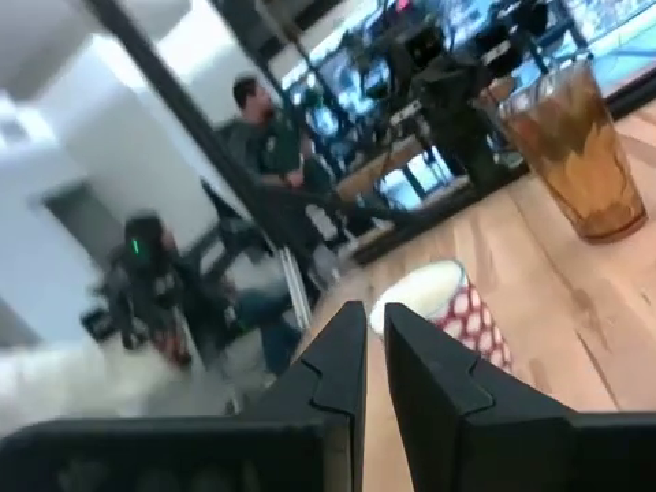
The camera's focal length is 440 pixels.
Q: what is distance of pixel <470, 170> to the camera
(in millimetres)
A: 717mm.
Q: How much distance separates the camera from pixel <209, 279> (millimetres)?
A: 922mm.
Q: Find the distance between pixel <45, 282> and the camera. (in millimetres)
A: 3774mm.
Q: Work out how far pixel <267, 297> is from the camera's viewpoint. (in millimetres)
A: 956mm.
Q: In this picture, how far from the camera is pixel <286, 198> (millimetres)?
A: 804mm.
